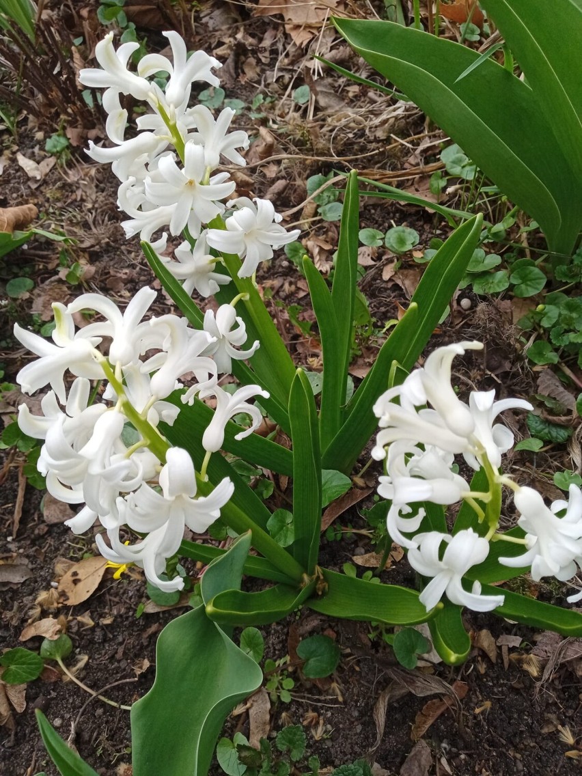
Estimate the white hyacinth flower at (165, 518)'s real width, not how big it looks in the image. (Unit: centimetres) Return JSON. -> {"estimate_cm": 4}
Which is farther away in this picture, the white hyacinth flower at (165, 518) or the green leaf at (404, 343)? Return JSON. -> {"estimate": "green leaf"}
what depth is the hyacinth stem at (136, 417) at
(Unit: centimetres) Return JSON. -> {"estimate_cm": 29}
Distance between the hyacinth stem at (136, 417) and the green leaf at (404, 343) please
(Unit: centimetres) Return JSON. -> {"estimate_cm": 12}
